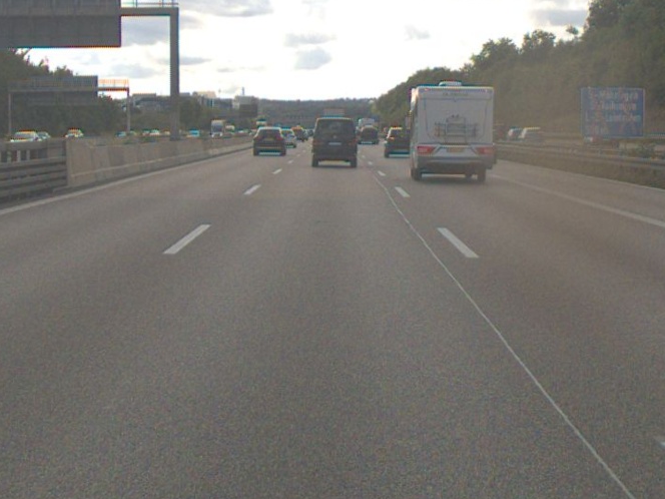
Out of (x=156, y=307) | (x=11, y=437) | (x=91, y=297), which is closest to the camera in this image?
(x=11, y=437)

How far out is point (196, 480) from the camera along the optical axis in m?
7.17

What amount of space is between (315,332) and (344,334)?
0.22m

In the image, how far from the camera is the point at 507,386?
9.90 meters

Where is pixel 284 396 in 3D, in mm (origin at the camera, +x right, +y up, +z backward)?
(-273, -803, -9414)

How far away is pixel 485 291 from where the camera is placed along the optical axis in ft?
51.6

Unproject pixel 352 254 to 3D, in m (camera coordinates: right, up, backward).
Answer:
(0.24, -0.05, -20.09)

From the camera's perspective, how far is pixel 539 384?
10.0 m

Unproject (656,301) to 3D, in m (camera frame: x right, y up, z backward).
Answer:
(2.97, -0.45, -14.84)

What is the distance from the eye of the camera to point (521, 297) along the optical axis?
15.1 metres

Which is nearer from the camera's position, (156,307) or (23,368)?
(23,368)

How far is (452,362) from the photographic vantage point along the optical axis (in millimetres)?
10700

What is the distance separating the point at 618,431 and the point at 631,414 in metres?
0.49

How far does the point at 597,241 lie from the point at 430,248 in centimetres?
298

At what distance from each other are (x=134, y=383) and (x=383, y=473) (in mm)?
2875

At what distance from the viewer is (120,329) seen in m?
12.5

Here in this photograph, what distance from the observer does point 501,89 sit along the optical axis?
47057 mm

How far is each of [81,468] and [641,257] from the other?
13.2 meters

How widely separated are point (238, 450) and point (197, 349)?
3695mm

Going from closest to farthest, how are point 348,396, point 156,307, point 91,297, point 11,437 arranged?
point 11,437 → point 348,396 → point 156,307 → point 91,297

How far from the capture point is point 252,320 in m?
13.1

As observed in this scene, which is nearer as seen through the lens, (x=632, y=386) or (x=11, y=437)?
(x=11, y=437)

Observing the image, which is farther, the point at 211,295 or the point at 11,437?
the point at 211,295
